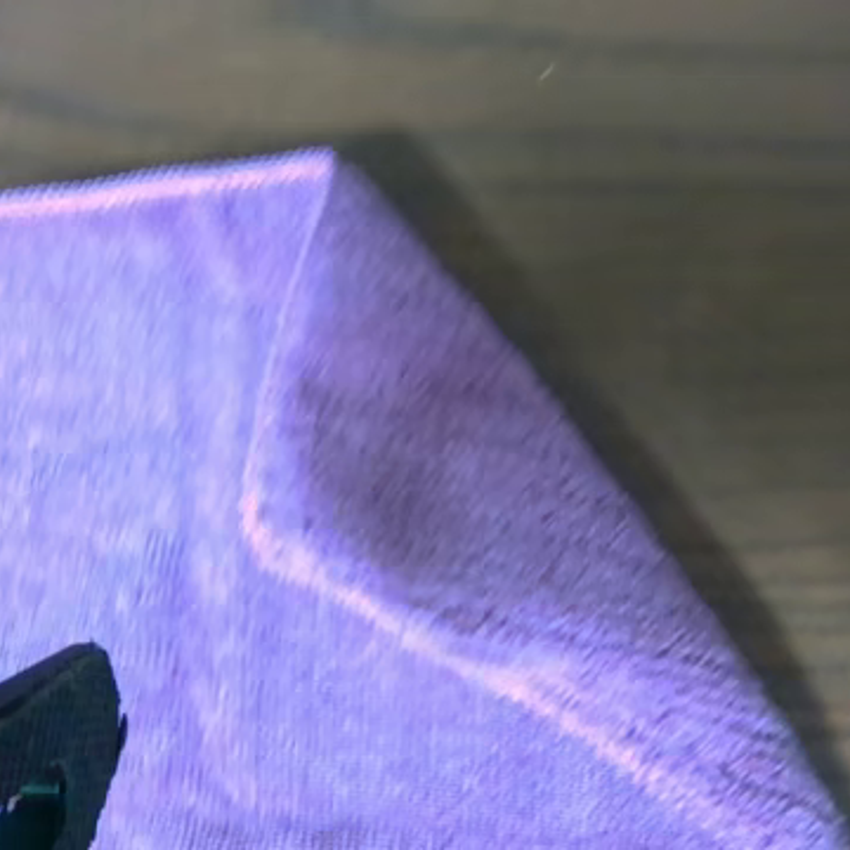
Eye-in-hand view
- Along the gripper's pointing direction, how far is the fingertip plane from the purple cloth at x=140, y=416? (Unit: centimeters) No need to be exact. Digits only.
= 9
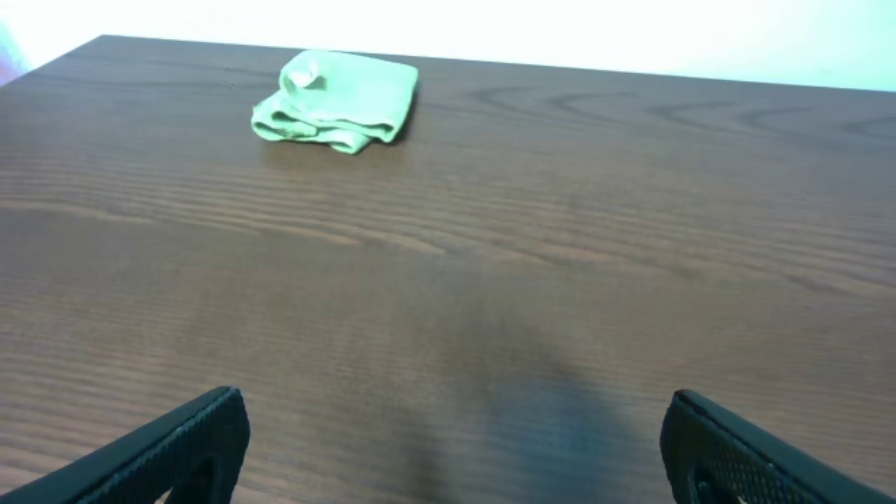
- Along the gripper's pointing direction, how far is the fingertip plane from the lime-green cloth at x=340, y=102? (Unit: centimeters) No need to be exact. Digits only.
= 37
